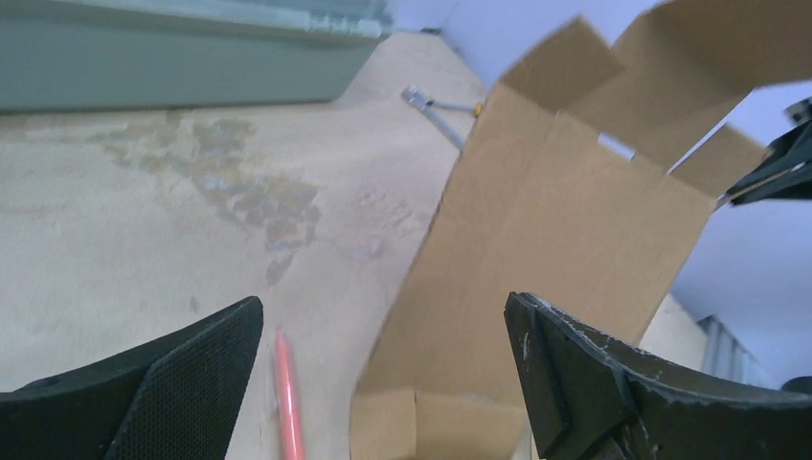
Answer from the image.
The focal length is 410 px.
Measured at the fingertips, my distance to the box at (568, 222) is 0.134 m.
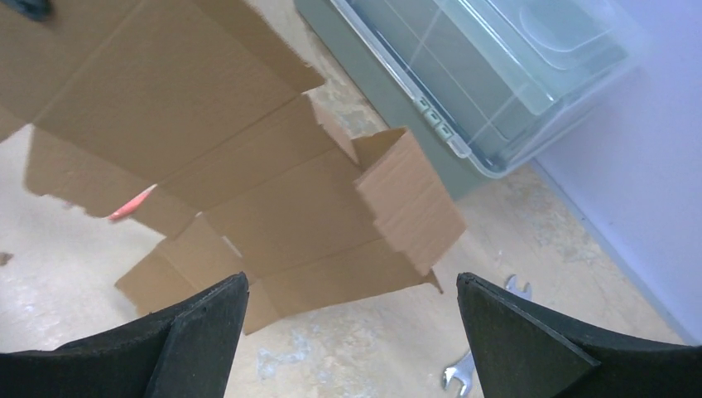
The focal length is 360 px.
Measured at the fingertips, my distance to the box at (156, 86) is 0.160 m.
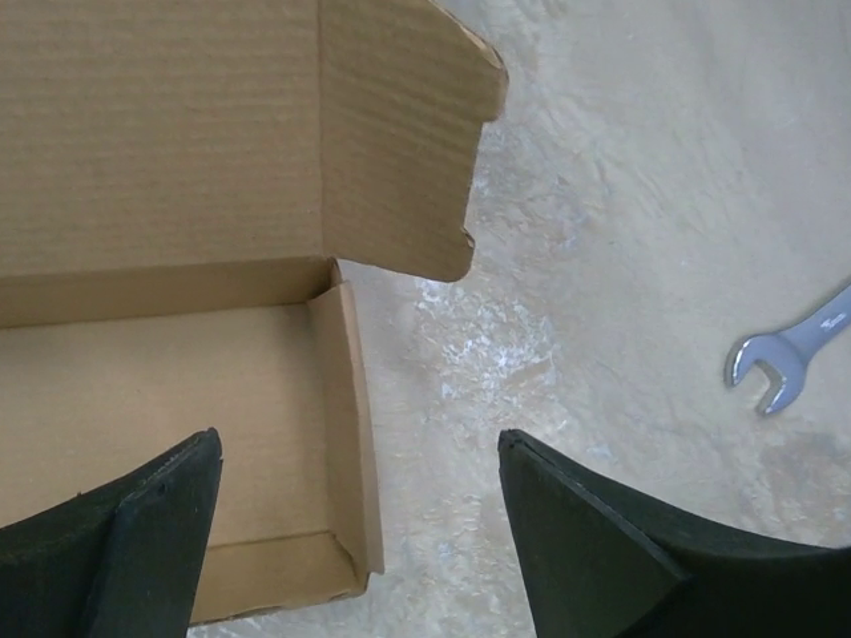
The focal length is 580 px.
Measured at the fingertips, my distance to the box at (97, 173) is 0.089 m.
